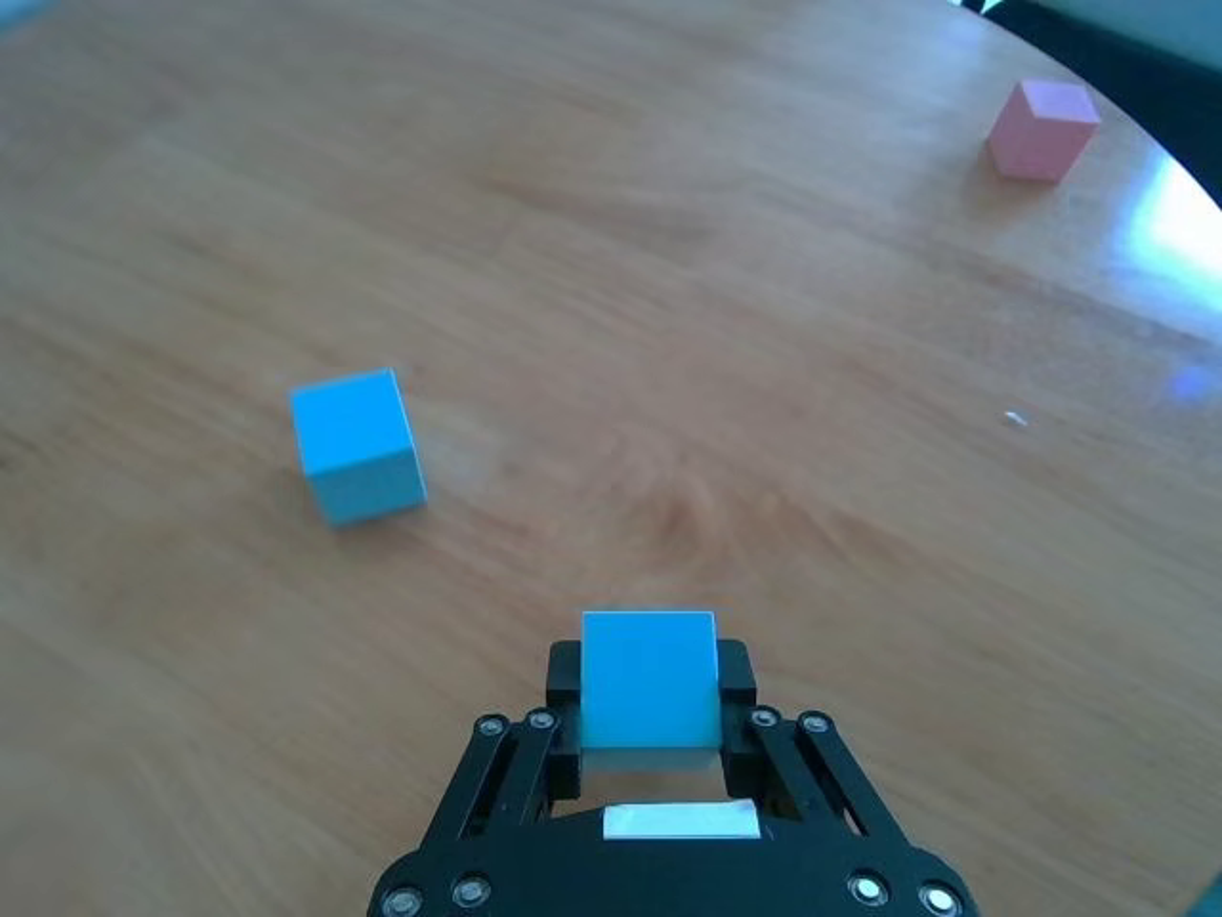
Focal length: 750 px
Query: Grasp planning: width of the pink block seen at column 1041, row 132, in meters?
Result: 0.039 meters or so.
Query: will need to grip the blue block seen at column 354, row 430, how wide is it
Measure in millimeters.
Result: I'd say 30 millimeters.
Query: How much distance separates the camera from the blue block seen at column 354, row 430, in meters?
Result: Around 0.208 meters.
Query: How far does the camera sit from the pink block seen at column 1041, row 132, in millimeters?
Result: 328 millimeters or so.
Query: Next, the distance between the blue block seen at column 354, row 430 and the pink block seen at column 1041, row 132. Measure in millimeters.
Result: It's about 320 millimeters.
